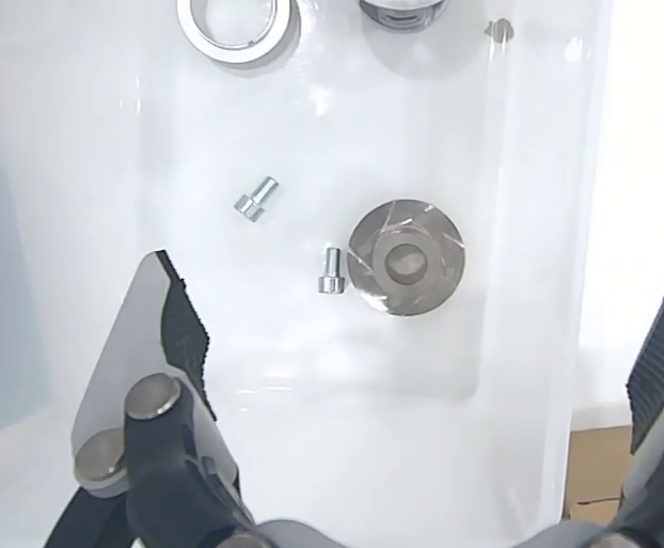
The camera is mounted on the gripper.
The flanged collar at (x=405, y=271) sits 243 millimeters from the camera.
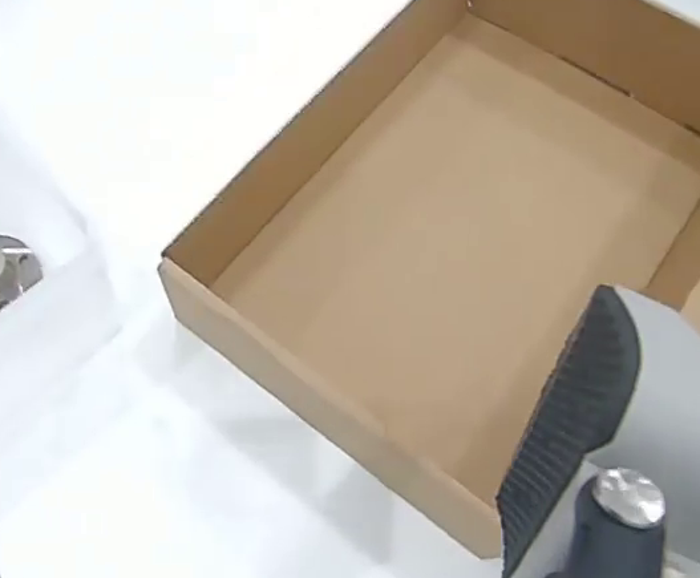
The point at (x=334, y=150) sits 398 millimeters from the camera.
